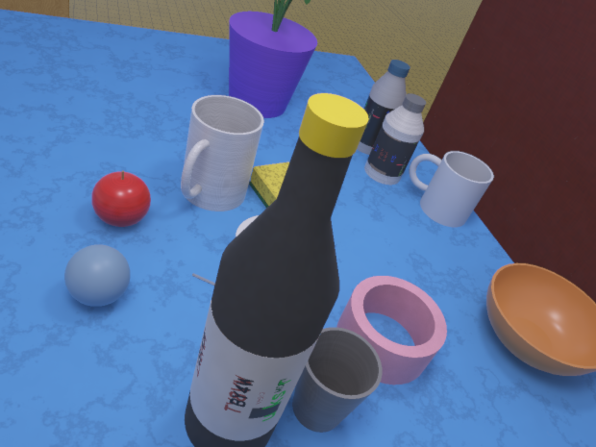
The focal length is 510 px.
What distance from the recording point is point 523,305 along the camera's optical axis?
62.8 cm

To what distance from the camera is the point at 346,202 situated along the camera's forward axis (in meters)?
0.708

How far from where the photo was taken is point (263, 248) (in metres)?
0.280

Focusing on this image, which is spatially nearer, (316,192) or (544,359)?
(316,192)

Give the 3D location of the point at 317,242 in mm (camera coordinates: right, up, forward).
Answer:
(11, -10, 277)

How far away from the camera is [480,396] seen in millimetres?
520

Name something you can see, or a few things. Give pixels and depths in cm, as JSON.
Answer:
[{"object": "ball", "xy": [97, 275], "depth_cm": 44.6}, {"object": "bottle", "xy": [384, 102], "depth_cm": 76.0}, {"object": "cup", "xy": [339, 373], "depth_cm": 46.1}]

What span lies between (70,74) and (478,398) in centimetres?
70.3

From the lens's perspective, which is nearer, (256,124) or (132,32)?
(256,124)

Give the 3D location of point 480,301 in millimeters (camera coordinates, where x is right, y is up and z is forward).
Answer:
(224, -96, 627)

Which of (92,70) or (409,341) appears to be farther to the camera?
(92,70)

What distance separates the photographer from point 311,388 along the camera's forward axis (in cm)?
40.3

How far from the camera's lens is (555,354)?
1.924 feet

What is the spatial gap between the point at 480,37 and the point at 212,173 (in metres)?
0.821

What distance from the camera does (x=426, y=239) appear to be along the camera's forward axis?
0.692m

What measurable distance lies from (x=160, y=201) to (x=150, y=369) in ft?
0.746

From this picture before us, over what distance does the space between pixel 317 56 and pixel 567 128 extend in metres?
0.500

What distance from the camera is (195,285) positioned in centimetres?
53.1
